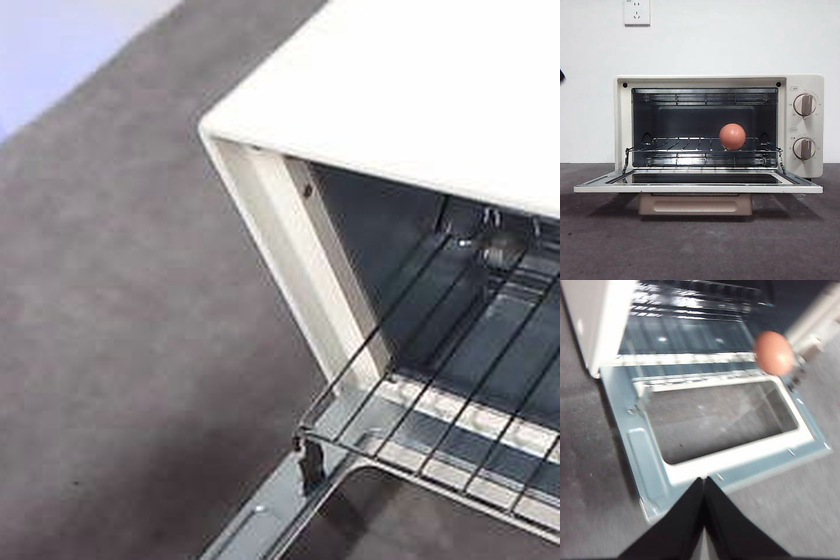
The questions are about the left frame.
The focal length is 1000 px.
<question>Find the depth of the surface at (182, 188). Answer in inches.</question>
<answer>Depth: 30.2 in.</answer>
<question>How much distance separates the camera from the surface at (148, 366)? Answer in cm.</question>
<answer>Approximately 63.6 cm.</answer>
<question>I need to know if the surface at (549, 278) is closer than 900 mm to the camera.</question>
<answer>Yes</answer>
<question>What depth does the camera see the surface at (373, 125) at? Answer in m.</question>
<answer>Roughly 0.369 m.</answer>
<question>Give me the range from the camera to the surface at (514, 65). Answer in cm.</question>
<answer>About 36.7 cm.</answer>
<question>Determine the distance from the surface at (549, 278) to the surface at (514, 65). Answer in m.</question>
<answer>Somewhere around 0.185 m.</answer>
